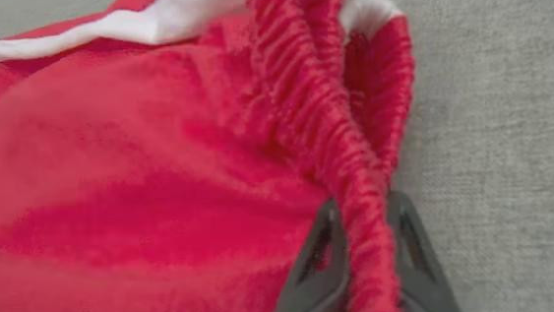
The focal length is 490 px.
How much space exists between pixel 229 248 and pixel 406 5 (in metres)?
0.097

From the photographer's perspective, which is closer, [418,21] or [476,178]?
[476,178]

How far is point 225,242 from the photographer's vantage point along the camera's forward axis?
0.117 metres

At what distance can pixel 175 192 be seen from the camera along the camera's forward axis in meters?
0.128

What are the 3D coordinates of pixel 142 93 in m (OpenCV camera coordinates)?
(-0.038, -0.018, 0.146)

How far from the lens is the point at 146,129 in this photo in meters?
0.136

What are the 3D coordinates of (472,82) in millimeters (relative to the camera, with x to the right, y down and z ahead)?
(51, -19, 121)

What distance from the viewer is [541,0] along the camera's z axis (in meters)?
0.129

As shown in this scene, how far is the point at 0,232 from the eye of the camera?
5.76 inches

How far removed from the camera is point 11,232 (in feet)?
0.475

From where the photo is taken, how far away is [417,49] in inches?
5.46

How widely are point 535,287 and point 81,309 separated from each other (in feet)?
0.324

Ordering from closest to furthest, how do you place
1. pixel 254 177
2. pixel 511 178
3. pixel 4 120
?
1. pixel 511 178
2. pixel 254 177
3. pixel 4 120

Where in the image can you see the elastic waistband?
(319,106)

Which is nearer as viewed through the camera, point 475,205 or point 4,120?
point 475,205

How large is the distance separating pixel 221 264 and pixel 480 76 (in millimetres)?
80

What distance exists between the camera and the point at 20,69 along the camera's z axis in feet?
0.704

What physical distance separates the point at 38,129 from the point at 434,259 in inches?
5.08
